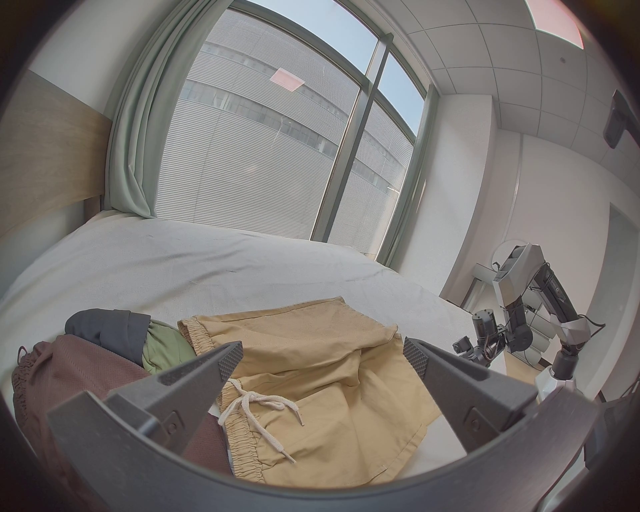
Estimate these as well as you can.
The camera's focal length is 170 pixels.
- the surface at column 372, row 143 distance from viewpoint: 148.7 cm
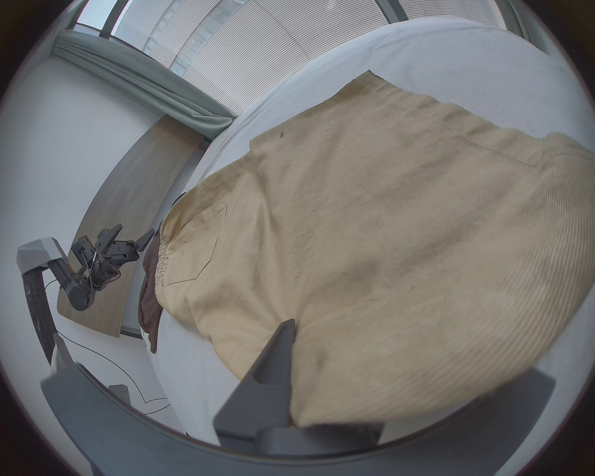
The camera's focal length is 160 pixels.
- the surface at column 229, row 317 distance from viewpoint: 15.0 cm
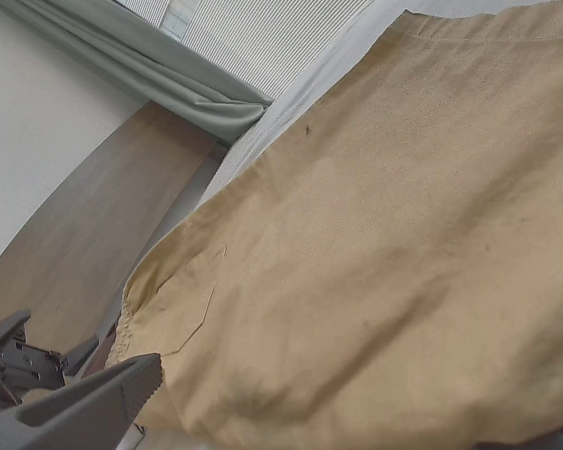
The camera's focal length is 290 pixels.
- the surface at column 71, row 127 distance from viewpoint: 99.3 cm
